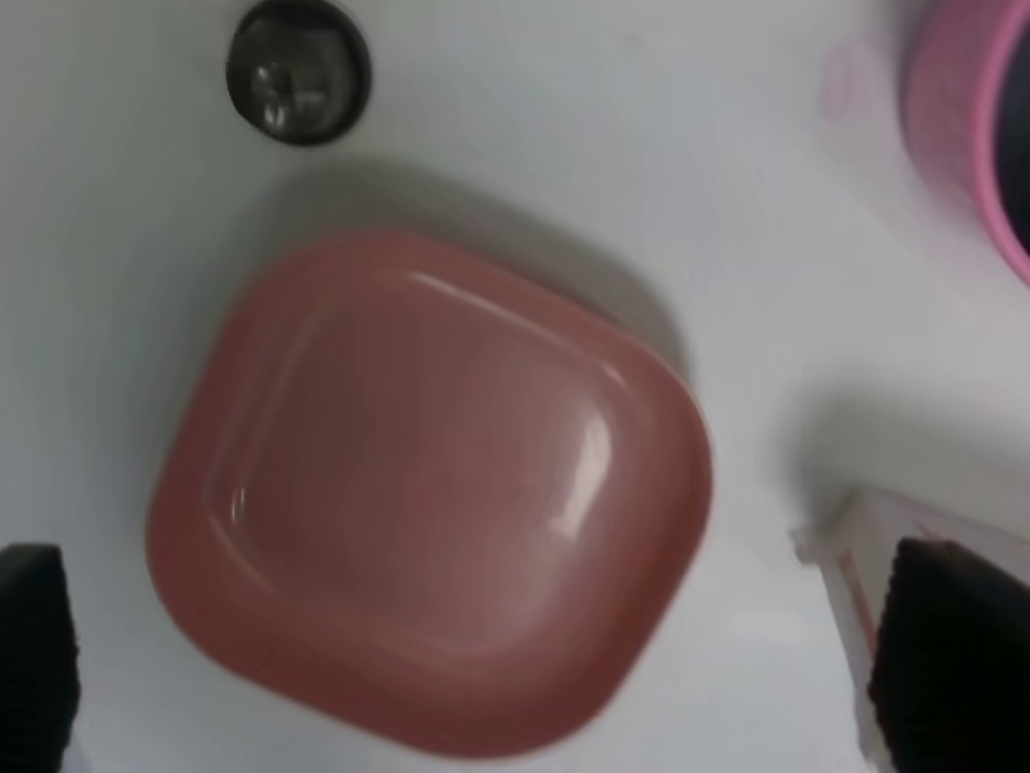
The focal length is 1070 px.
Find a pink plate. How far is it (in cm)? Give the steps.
Position in the image: (428, 496)
Edge pixels: (196, 394), (667, 603)
Span in pixels = √((667 − 196)² + (603 − 394)²) = 515 px
Physical span ≈ 13.5 cm
Distance from the camera = focal length × physical span ÷ span in pixels = 1070 × 13.5 ÷ 515 = 28.0 cm
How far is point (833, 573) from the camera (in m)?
0.291
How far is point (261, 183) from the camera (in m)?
0.273
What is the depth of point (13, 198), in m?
0.278
